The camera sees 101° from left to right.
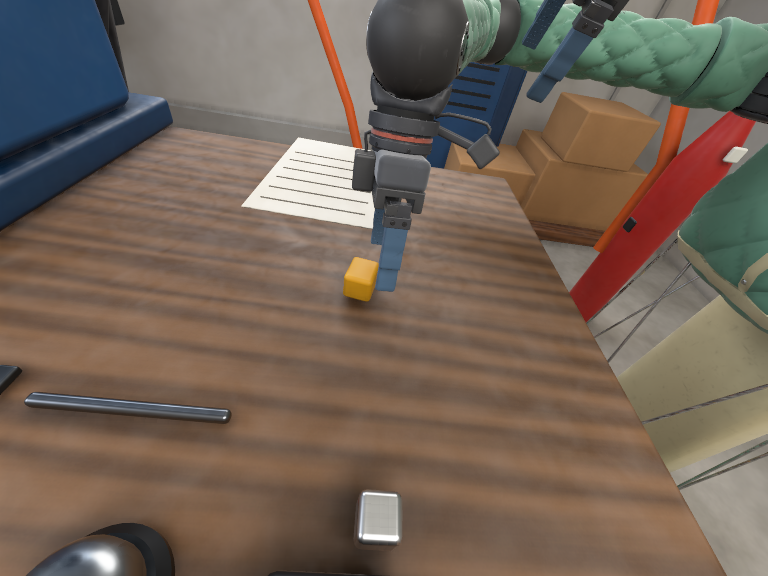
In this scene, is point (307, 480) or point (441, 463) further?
point (441, 463)

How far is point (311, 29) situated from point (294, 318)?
2.783 m

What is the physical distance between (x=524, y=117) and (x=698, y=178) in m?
1.901

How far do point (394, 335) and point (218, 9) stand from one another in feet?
9.973

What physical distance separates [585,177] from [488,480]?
235.6cm

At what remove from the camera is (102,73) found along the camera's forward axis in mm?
581

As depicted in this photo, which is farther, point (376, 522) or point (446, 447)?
point (446, 447)

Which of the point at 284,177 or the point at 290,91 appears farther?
the point at 290,91

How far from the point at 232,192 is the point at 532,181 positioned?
7.044 feet

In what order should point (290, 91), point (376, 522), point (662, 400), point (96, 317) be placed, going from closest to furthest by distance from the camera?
1. point (376, 522)
2. point (96, 317)
3. point (662, 400)
4. point (290, 91)

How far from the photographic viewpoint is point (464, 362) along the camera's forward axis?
394 millimetres

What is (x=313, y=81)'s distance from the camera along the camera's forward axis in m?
2.567

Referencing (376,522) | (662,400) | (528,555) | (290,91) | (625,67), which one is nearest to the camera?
(376,522)

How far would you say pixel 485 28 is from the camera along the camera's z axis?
17.13 inches

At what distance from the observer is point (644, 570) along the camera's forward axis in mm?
268

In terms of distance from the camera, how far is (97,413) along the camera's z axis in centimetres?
29.4

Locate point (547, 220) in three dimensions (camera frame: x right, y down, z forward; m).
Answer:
(1.203, -0.497, 2.318)

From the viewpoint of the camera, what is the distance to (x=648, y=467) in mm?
332

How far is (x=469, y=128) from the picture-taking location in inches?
93.71

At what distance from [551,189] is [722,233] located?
1.783m

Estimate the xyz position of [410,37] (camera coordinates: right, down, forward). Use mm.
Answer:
(20, -192, 242)

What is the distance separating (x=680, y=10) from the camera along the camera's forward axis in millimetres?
2207

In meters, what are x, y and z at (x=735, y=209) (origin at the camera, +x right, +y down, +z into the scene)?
(0.609, -0.136, 0.546)
